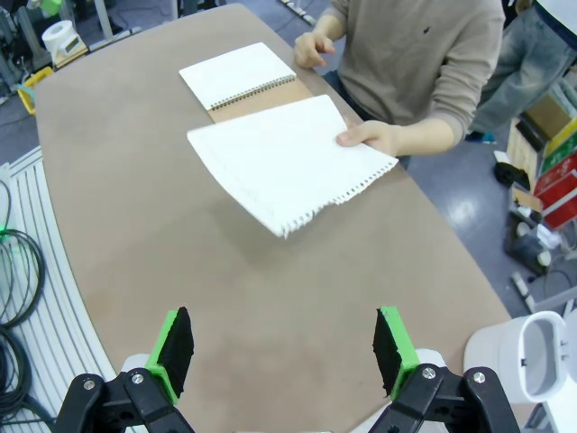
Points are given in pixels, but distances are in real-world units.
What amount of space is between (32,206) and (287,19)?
217.8 centimetres

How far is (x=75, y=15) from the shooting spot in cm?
195.5

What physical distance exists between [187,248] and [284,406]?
272mm

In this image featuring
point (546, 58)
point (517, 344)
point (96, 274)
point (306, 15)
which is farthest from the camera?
point (306, 15)

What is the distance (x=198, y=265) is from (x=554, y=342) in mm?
575

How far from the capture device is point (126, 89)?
59.4cm

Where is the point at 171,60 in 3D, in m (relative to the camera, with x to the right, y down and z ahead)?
(-0.262, -0.366, 0.641)

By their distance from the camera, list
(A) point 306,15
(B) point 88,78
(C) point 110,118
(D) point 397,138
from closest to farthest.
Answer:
1. (D) point 397,138
2. (C) point 110,118
3. (B) point 88,78
4. (A) point 306,15

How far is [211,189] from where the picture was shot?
525 millimetres

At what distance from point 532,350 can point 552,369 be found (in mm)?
54

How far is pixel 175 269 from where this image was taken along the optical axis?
46.6cm

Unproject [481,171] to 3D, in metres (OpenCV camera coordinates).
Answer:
(1.228, -0.333, 1.820)

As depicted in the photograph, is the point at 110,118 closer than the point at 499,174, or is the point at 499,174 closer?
the point at 110,118

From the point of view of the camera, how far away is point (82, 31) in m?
1.886

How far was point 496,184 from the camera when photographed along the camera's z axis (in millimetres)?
1803

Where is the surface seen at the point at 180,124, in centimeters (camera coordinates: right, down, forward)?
(-20.1, -18.7, 57.1)

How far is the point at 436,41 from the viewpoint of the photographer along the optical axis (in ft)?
1.791

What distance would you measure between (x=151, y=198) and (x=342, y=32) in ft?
2.048

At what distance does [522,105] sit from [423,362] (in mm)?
2013

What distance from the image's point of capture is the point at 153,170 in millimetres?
526

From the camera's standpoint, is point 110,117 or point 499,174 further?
point 499,174

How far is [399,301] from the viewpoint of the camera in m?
0.488

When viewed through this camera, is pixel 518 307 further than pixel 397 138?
Yes
